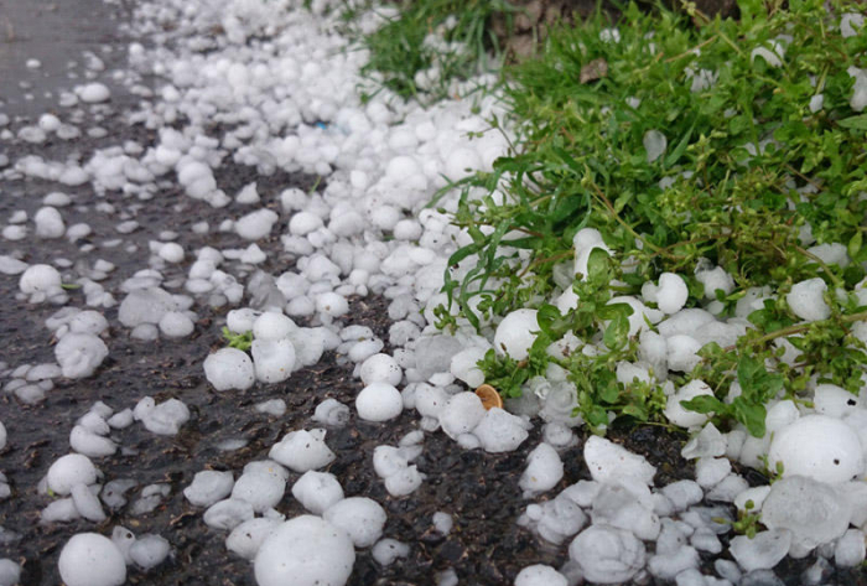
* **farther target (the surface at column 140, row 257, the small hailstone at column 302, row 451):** surface at column 140, row 257
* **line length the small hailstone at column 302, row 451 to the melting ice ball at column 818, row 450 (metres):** 0.121
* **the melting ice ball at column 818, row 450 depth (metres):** 0.269
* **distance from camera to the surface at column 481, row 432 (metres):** 0.298
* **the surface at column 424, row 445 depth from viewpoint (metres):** 0.300
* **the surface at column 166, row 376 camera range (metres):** 0.329
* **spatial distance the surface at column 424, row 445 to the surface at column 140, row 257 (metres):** 0.137
